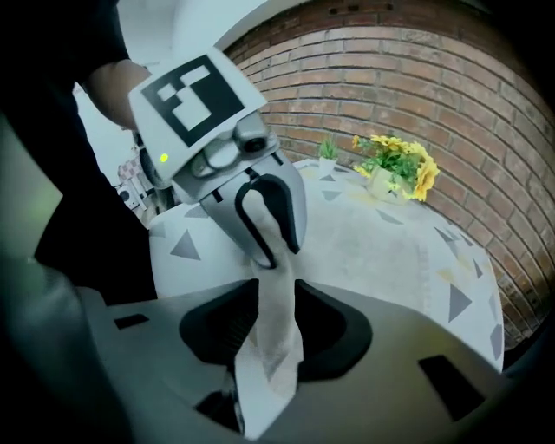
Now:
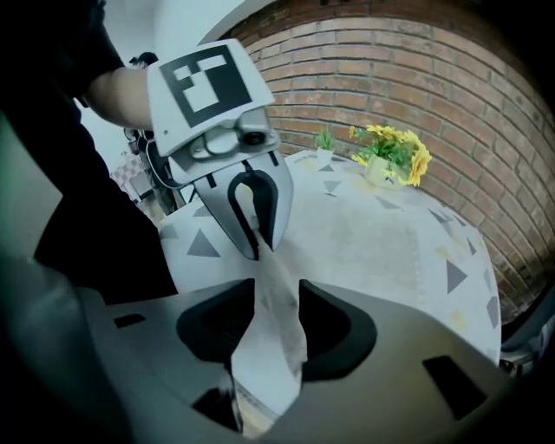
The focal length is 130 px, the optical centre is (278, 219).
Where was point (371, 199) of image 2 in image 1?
[372, 212]
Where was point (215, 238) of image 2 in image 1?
[201, 240]
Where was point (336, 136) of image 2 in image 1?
[339, 146]
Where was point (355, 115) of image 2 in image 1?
[360, 125]
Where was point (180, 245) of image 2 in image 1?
[166, 245]
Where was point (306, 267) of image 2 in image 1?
[290, 282]
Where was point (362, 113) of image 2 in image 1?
[368, 123]
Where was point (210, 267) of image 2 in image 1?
[189, 270]
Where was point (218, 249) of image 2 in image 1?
[200, 251]
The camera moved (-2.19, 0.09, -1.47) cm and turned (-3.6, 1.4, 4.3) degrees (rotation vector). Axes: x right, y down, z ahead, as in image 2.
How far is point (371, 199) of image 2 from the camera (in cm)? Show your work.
In image 1: (372, 212)
Lens distortion: too large to triangulate
Estimated depth ≈ 27.8 cm
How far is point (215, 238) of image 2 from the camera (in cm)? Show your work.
In image 1: (201, 240)
Lens distortion: too large to triangulate
Estimated depth ≈ 20.2 cm
